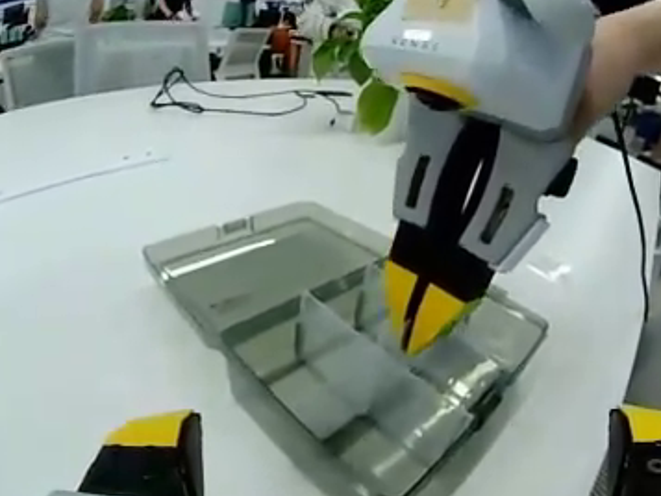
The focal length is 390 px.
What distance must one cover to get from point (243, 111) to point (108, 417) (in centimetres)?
70.0

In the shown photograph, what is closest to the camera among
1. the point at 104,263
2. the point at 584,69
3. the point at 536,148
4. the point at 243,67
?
the point at 584,69

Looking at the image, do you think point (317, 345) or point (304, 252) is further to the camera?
point (304, 252)

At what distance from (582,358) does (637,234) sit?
41.6 cm

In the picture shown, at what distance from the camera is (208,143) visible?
0.565m

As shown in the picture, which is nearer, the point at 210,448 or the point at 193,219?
the point at 210,448

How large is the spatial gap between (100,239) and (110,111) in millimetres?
534

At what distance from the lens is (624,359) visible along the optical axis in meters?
0.251

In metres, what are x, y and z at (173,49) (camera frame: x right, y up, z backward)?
(-0.505, 0.591, -1.014)

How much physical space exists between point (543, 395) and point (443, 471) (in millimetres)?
99

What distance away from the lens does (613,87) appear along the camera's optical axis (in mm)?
134

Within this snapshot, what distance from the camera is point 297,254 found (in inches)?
11.45

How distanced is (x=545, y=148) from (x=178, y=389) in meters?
0.222

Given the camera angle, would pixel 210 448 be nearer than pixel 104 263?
Yes

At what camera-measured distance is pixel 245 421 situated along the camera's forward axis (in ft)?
0.633

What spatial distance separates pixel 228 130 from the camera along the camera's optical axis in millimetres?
635

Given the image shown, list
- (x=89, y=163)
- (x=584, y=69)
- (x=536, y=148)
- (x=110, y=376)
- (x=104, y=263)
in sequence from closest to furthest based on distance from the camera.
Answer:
1. (x=584, y=69)
2. (x=536, y=148)
3. (x=110, y=376)
4. (x=104, y=263)
5. (x=89, y=163)

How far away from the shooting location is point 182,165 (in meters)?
0.479

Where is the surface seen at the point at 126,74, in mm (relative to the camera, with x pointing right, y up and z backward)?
(-603, 478, -930)

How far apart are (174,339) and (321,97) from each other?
2.961 ft

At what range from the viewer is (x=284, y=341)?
0.725 feet

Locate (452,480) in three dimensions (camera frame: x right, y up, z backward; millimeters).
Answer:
(58, -122, -170)

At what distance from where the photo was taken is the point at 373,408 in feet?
0.681
